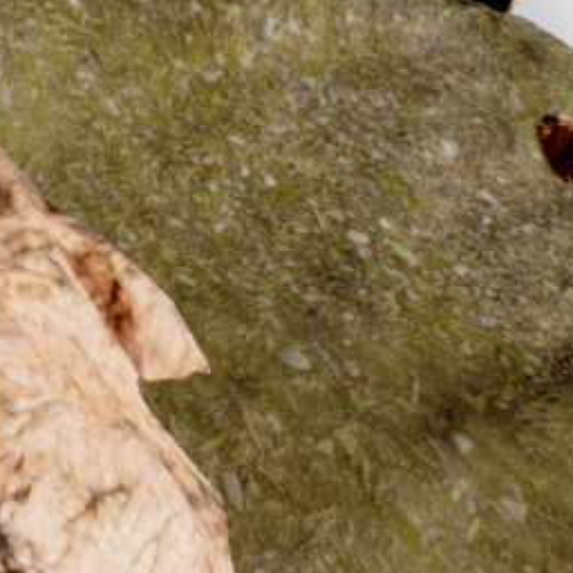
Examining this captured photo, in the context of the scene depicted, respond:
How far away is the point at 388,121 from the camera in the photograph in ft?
171

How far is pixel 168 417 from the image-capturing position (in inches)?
844

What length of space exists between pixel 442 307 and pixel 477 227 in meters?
12.1

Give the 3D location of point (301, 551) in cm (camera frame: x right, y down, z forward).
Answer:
(26, 696, 1931)

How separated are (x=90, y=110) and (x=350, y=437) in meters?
20.1

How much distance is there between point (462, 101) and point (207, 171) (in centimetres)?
3255

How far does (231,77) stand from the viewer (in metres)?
44.0

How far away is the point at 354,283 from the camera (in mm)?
34801

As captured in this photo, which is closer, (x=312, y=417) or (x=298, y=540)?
(x=298, y=540)

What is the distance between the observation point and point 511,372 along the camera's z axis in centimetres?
3341

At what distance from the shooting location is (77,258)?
22.8 meters

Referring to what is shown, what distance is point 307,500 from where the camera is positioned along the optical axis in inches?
824

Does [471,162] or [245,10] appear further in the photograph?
[471,162]

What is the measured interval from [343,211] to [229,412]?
65.7 feet

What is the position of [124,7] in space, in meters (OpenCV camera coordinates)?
(-9.63, -16.40, 40.61)

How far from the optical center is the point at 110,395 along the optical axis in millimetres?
18552

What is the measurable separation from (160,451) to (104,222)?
13165mm

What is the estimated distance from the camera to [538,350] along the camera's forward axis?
36503 millimetres

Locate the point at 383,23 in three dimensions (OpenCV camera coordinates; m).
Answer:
(8.45, -24.11, 66.39)

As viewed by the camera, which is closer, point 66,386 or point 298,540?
point 66,386

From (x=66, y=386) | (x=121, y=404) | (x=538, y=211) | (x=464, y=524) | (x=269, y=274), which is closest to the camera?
(x=66, y=386)

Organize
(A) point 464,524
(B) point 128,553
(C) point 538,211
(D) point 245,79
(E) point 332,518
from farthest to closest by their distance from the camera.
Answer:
1. (C) point 538,211
2. (D) point 245,79
3. (A) point 464,524
4. (E) point 332,518
5. (B) point 128,553

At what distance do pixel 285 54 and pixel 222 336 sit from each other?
97.0 feet
